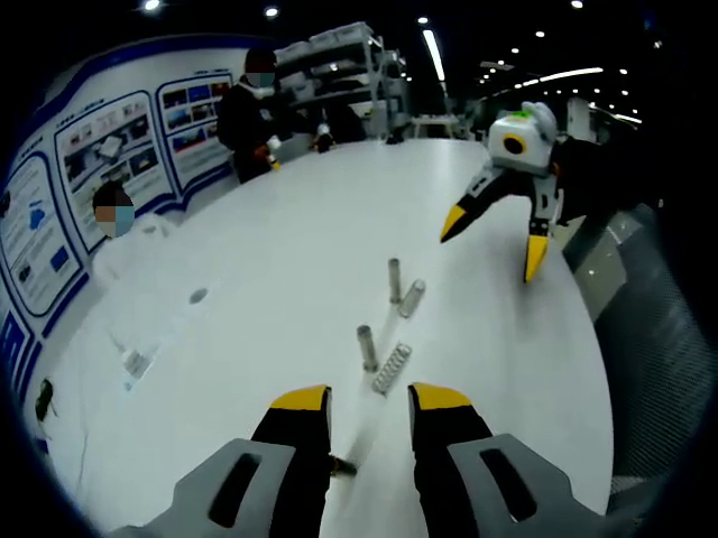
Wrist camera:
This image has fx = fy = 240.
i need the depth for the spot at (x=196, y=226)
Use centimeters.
64.9 cm
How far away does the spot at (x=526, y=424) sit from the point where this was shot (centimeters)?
14.0 cm
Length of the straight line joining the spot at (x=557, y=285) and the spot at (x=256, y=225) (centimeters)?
62.5 cm
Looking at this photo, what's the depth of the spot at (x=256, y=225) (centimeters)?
53.9 cm
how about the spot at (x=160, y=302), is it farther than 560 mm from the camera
no
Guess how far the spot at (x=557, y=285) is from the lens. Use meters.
0.256 m
